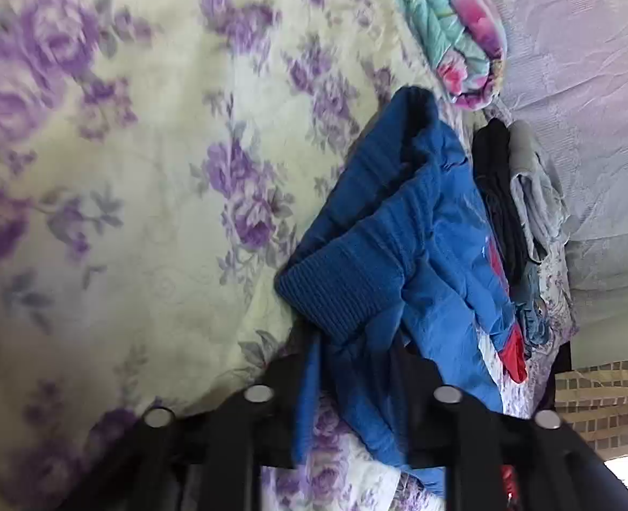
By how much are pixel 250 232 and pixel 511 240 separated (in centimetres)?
55.7

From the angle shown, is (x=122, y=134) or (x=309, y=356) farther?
(x=309, y=356)

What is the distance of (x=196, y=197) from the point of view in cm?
8.6

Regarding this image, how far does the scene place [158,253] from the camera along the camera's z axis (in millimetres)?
74

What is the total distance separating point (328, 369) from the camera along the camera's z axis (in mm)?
116

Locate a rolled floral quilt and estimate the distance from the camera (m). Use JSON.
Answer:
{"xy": [437, 4], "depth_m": 0.314}

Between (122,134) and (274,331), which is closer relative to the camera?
(122,134)

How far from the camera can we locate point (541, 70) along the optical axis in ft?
1.878

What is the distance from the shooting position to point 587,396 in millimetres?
687

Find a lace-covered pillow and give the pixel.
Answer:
(626, 112)

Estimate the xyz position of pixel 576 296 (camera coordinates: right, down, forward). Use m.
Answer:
(0.957, 0.158, 0.932)

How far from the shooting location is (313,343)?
0.106 meters

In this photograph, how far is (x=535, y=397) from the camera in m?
0.852

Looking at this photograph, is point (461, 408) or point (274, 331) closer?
point (461, 408)

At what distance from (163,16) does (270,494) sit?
0.530 feet

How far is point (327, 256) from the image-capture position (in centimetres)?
11.6

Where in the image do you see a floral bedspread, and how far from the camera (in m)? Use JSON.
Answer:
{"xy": [88, 112], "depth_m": 0.064}

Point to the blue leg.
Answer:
(411,230)

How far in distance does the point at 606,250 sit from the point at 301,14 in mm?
1103

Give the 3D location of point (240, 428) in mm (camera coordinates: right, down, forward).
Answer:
(-17, 38, 64)
